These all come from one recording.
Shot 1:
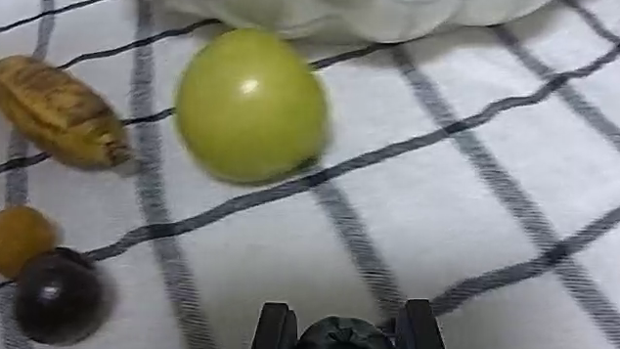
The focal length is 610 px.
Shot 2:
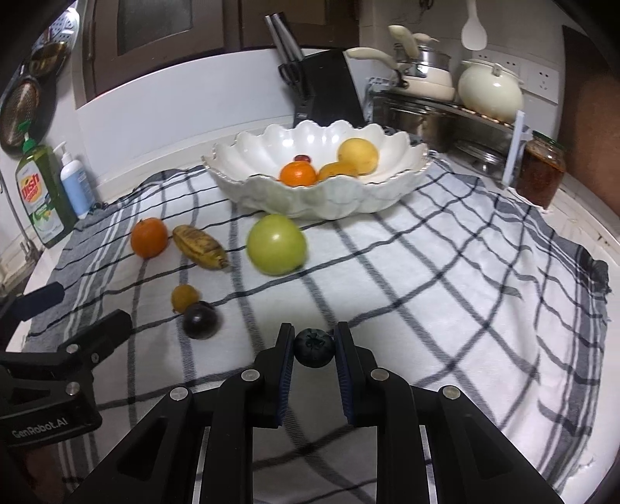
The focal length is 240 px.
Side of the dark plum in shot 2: left.
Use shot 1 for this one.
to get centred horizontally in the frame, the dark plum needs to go right.
